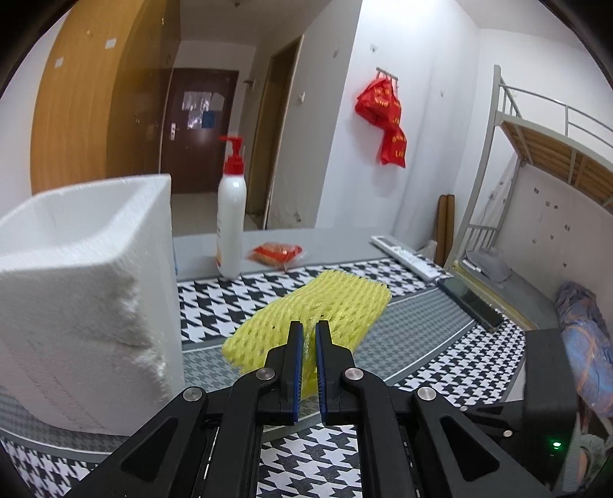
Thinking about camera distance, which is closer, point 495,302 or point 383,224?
point 495,302

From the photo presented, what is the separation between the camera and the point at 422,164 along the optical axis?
5.407ft

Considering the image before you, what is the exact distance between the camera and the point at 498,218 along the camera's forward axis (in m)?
1.675

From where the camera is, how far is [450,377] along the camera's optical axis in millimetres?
232

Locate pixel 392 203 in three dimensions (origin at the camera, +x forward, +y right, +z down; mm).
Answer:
(1711, 655, -493)

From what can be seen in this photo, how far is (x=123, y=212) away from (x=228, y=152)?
12.441 feet

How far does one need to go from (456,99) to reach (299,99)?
57.25 inches

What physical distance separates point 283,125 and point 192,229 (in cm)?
135.1

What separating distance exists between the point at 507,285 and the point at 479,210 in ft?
3.232

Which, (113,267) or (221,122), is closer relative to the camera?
(113,267)

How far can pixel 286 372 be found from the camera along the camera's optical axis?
8.1 centimetres

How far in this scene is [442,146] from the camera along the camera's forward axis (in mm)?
1658

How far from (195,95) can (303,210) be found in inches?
110.98

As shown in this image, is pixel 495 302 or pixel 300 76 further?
pixel 300 76

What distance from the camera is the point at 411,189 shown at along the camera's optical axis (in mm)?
1737

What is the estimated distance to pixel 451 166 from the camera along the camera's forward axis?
6.039ft

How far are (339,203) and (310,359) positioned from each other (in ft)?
4.804

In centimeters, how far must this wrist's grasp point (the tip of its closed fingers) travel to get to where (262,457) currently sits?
11.9

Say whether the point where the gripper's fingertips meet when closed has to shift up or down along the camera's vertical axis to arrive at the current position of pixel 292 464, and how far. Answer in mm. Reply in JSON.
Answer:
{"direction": "down", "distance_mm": 119}

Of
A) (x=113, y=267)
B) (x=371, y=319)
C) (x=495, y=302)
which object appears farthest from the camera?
(x=495, y=302)

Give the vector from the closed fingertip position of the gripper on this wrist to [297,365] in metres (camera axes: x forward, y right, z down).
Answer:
(-0.045, -0.004, 0.004)

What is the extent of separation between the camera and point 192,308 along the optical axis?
0.874 ft

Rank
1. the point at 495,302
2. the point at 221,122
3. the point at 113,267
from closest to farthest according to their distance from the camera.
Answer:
the point at 113,267
the point at 495,302
the point at 221,122

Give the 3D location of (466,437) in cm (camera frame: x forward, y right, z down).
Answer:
(4.3, 4.6, 4.9)

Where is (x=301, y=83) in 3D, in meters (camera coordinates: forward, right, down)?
(1.454, -0.052, -1.444)

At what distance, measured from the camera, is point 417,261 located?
47.4 cm

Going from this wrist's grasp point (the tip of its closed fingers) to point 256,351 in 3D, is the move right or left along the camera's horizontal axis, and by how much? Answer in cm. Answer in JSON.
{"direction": "left", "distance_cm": 2.9}
